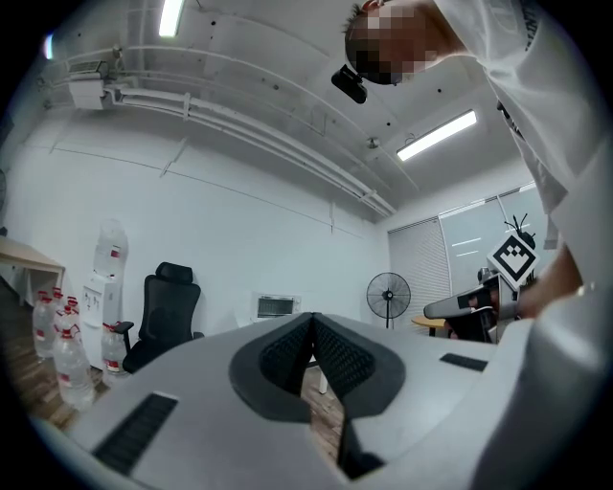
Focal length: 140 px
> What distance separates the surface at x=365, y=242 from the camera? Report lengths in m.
~2.875 m
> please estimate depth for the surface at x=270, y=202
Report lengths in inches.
~74.0 in
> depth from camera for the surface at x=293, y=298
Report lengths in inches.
~49.4 in
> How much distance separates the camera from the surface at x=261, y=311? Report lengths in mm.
~1089 mm
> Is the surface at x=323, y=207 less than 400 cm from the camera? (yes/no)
yes
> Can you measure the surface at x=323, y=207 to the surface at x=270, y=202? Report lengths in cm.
~94.9 cm
